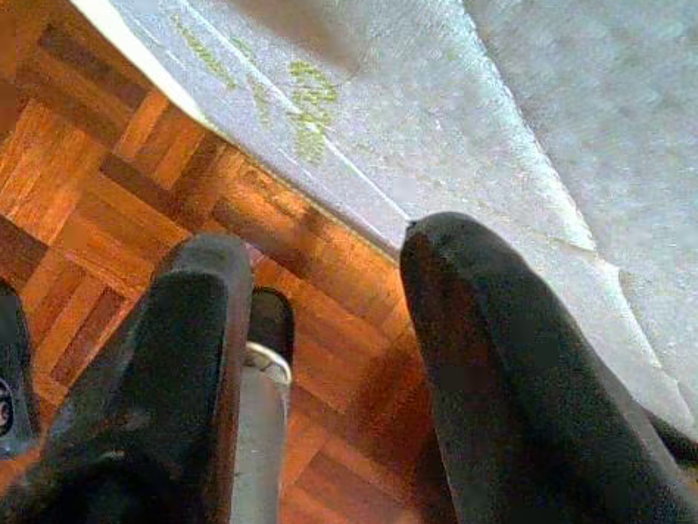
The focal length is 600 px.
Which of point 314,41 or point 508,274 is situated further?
point 314,41

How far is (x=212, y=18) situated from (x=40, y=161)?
56.8 centimetres

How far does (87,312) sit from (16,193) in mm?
159

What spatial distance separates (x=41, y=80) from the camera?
66.2 cm

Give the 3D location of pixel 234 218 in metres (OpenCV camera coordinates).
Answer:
(-0.133, -0.049, 0.682)

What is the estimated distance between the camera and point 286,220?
0.69 m

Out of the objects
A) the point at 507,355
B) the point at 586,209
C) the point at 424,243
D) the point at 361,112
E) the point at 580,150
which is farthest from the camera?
the point at 361,112

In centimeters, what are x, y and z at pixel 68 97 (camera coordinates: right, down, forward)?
(-31.8, -18.5, 66.5)

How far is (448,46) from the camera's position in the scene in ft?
0.37

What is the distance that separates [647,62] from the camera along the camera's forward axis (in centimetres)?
8.8

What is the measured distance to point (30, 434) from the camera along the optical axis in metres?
0.66

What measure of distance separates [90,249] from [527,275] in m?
0.69

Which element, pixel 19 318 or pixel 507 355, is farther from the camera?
pixel 19 318

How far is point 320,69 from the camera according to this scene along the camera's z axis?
0.17m

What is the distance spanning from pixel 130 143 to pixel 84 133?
54mm

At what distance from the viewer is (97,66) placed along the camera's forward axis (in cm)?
66.2

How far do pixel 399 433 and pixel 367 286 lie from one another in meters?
0.19

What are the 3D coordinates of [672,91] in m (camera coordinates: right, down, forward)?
(0.047, -0.025, 0.090)

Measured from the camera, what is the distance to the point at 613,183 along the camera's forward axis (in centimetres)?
12.5

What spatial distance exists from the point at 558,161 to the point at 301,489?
669mm

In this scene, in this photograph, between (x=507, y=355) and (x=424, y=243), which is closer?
(x=507, y=355)

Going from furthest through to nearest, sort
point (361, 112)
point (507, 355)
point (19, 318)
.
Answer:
point (19, 318) > point (361, 112) > point (507, 355)

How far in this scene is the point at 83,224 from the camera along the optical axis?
2.221 feet
